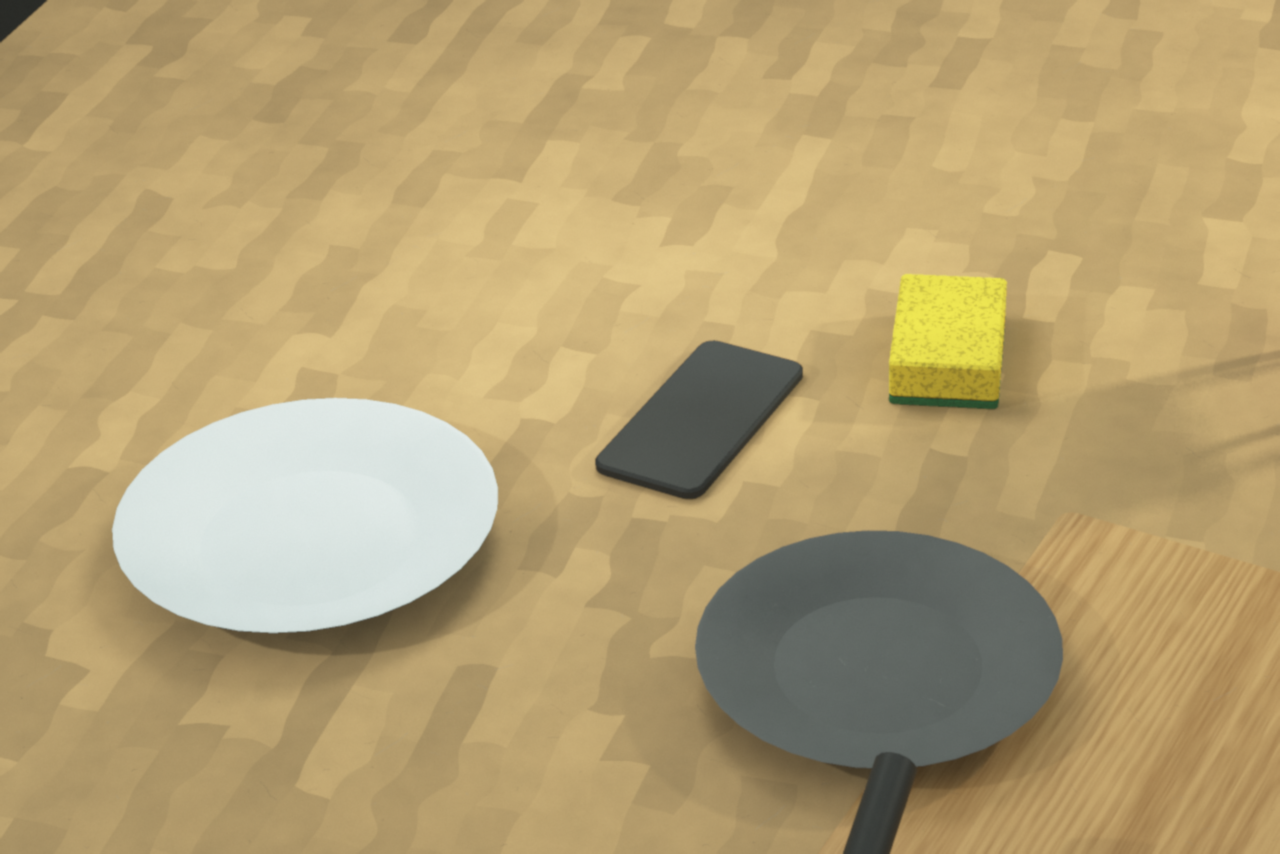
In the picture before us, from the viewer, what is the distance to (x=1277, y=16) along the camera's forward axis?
6.752ft

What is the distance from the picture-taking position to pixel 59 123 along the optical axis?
2.005 meters

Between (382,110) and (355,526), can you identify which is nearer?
(355,526)

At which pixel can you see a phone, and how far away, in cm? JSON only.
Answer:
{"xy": [699, 419], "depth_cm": 163.2}

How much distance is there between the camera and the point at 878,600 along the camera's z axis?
1.485m

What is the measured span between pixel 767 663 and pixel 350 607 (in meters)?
0.243

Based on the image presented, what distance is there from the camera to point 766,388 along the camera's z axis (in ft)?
5.435

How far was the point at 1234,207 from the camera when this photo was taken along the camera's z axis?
1826mm

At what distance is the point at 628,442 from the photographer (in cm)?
161.6

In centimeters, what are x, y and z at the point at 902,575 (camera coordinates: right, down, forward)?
(15.0, 8.5, 149.3)

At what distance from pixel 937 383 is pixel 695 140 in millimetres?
385

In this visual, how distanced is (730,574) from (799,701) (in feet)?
0.405

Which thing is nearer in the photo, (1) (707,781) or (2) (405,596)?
(1) (707,781)

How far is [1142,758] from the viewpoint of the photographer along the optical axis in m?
1.375

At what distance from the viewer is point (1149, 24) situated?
2.057 meters

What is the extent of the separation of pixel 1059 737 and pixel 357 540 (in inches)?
17.16

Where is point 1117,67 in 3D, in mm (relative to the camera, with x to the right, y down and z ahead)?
(366, -276, 2001)

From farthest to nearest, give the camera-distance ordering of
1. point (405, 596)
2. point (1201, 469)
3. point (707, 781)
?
1. point (1201, 469)
2. point (405, 596)
3. point (707, 781)
